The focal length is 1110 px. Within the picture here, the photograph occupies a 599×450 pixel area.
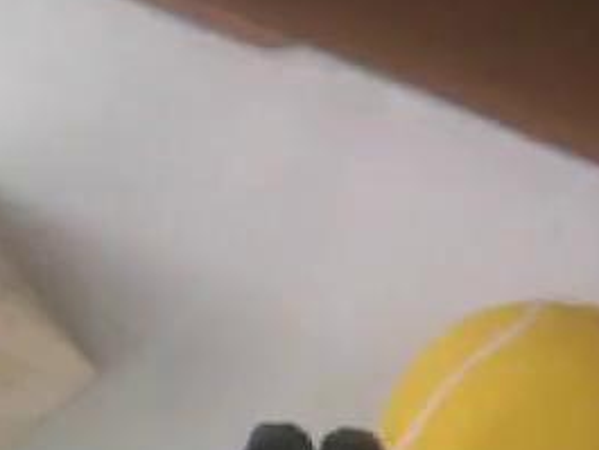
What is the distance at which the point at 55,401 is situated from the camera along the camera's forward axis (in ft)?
0.687

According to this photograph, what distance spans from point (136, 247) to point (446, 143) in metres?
0.067

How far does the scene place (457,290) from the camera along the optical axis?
8.63 inches

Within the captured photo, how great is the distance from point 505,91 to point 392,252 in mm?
42

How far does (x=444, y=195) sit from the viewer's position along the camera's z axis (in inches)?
8.93

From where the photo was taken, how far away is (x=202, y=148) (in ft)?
0.769

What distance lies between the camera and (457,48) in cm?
23.6

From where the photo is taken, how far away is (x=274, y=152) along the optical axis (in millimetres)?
233

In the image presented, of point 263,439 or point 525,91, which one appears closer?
point 263,439

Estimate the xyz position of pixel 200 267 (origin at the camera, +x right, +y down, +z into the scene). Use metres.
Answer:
(-0.020, 0.009, 0.224)

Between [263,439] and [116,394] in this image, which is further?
[116,394]

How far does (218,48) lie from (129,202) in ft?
0.132

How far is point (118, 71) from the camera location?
0.243 meters

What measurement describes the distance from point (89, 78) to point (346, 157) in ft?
0.195

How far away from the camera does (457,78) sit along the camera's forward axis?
234 millimetres

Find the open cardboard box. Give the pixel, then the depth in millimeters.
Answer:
(545,19), 237 millimeters

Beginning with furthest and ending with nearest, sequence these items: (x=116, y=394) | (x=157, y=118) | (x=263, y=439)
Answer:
(x=157, y=118) > (x=116, y=394) > (x=263, y=439)

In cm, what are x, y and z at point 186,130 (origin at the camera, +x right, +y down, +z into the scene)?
(-2.4, -2.0, 23.6)
